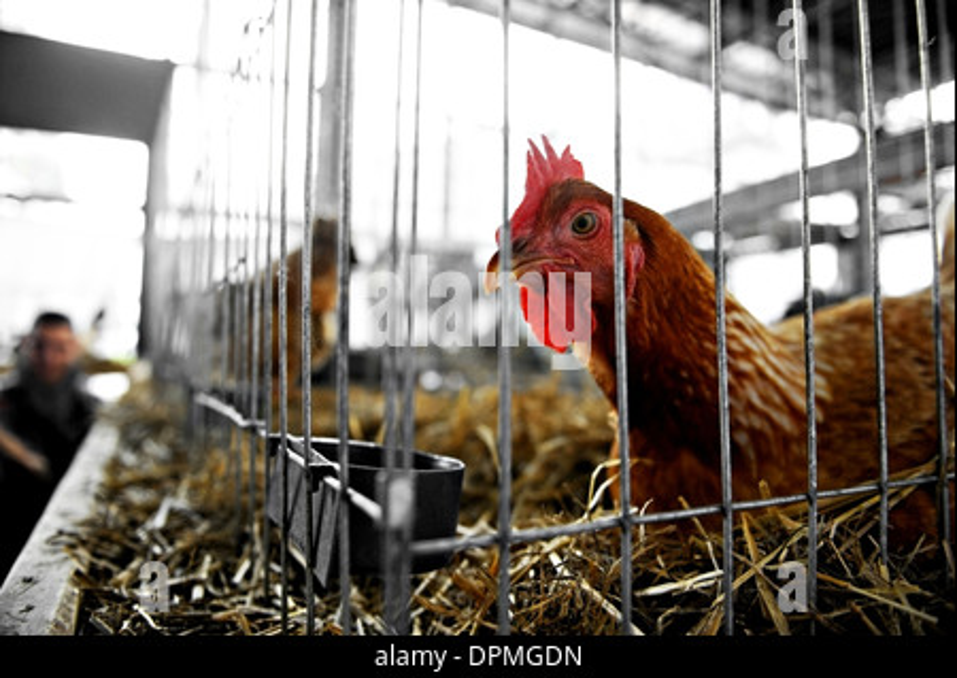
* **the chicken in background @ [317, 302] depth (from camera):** 908 millimeters.
